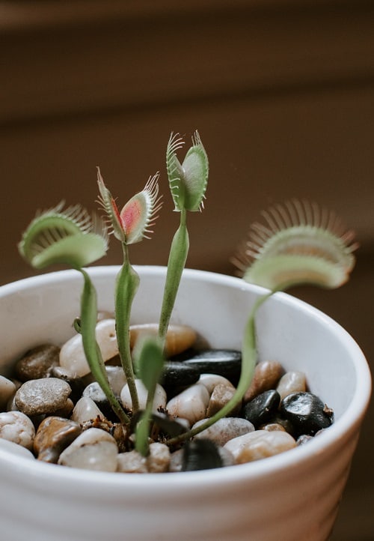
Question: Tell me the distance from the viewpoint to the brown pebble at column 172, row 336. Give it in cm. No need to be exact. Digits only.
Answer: 34

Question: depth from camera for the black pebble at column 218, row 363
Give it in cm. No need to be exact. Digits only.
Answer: 33

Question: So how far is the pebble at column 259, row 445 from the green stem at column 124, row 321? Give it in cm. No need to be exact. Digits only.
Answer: 5

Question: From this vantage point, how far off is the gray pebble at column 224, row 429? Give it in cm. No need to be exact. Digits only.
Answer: 30

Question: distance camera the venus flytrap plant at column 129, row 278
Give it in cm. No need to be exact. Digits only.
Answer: 29

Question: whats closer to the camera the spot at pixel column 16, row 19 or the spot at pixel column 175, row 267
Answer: spot at pixel column 175, row 267

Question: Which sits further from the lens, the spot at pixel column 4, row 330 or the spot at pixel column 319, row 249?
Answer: spot at pixel column 4, row 330

